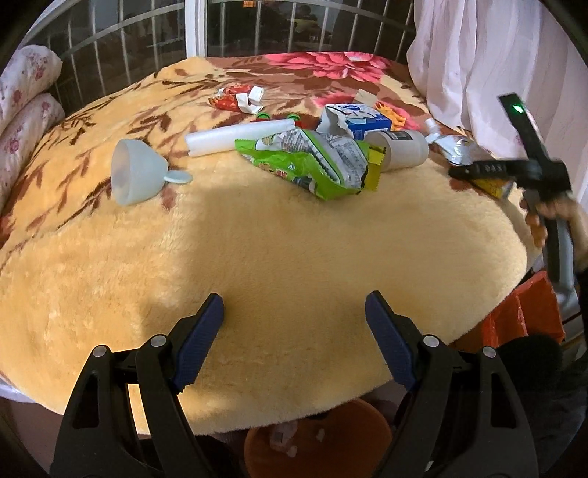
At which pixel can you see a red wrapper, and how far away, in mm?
[235, 99], 256 mm

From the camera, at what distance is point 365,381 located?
0.104 metres

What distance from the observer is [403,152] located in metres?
0.212

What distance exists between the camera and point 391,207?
0.591 ft

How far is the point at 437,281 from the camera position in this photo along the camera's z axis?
0.450ft

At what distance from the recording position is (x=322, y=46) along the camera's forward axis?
562mm

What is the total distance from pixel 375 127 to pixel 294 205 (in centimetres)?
15.0

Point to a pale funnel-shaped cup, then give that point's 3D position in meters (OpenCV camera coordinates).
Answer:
[135, 172], at (-0.132, -0.055, 0.147)

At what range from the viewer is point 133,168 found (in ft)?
0.474

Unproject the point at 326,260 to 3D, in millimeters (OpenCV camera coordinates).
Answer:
(19, 13, 139)

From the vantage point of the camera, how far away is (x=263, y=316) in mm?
115

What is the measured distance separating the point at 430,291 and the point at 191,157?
0.260m

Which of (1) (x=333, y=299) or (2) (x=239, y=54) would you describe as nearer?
(1) (x=333, y=299)

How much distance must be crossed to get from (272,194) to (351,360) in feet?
0.439

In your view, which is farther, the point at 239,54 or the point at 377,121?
the point at 239,54

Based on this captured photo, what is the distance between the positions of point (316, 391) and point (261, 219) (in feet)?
0.384

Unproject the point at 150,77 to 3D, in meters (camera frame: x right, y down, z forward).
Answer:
(-0.365, -0.407, 0.371)

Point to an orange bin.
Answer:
(319, 441)

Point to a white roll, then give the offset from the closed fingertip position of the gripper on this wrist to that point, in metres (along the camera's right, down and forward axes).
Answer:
(239,134), offset (-0.058, -0.144, 0.083)

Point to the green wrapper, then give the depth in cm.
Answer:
(312, 161), 16.5 cm

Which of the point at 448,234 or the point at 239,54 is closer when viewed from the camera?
the point at 448,234

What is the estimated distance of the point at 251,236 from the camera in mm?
147

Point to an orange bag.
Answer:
(525, 313)
